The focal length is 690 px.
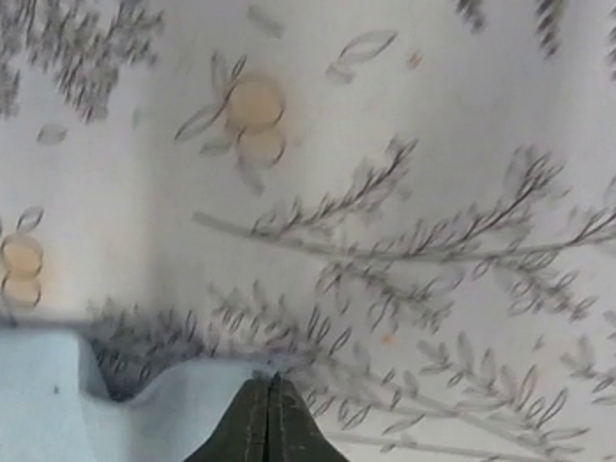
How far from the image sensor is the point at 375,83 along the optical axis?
125 millimetres

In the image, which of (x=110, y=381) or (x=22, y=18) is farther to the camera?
(x=110, y=381)

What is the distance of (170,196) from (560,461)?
3.91 inches

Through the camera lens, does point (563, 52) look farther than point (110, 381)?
No

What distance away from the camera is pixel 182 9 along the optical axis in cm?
12.5

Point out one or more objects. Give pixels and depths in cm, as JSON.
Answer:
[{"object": "cloth", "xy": [37, 418], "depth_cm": 15.7}]

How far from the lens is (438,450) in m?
0.15

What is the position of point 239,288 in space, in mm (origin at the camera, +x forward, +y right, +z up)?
(142, -14, -12)

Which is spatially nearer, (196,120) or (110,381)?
(196,120)

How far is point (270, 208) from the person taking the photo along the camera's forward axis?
0.14 m

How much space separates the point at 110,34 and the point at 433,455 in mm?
108

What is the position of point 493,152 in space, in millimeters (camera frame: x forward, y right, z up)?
(127, 33, 14)

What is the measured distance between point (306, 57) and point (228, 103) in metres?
0.02

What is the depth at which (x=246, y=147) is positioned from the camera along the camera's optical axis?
0.13 m

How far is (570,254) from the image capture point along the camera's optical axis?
13.1cm

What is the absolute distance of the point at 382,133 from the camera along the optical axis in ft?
0.42

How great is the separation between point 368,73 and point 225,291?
51mm

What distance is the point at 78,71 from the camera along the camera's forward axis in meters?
0.13
